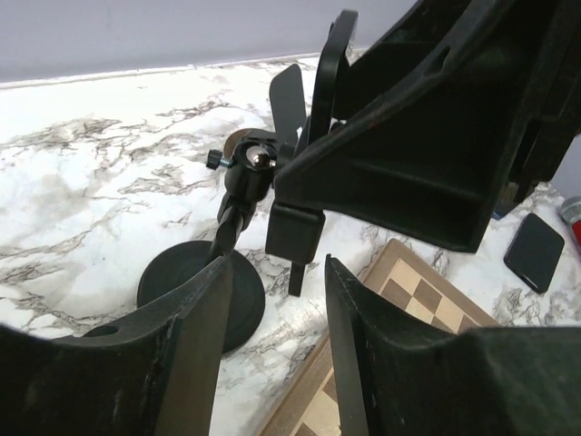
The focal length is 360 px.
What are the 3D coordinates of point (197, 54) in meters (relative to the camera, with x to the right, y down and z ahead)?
(-0.138, -0.242, 0.509)

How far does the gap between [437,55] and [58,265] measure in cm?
32.7

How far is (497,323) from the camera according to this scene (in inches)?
16.05

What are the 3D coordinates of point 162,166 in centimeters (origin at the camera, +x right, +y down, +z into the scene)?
(-14.4, -6.2, 39.4)

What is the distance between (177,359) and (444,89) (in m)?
0.10

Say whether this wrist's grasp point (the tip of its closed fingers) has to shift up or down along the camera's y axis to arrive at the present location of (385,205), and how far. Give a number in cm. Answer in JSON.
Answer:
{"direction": "up", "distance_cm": 2.5}

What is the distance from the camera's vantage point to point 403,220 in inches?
5.32

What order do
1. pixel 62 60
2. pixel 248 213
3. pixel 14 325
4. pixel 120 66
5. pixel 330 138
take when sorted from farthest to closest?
pixel 120 66 > pixel 62 60 > pixel 14 325 > pixel 248 213 > pixel 330 138

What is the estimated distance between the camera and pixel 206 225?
1.224ft

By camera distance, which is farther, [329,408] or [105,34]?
[105,34]

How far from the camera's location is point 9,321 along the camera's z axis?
26.9cm

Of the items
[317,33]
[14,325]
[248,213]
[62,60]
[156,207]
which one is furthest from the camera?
[317,33]

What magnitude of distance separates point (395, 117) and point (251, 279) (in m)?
0.26

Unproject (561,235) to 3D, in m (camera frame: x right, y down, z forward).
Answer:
(0.455, 0.023, 0.595)

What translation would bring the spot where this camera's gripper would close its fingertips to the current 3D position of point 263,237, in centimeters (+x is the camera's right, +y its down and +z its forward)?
(-2.6, -0.2, 24.0)

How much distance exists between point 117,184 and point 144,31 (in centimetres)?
21.1

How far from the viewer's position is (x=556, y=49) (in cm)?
7.8

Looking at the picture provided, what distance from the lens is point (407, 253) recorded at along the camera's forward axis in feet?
1.37

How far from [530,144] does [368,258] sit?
31.6 centimetres

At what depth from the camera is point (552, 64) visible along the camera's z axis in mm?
81

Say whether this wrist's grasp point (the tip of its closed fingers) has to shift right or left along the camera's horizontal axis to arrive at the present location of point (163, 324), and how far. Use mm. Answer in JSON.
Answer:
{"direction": "left", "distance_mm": 23}

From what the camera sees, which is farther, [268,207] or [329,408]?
[268,207]

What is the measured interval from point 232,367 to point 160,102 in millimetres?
330

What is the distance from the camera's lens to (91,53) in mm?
419

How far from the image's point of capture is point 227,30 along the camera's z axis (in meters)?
0.51

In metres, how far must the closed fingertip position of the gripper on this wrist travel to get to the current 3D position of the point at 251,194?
0.07

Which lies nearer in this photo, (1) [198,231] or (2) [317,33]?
(1) [198,231]
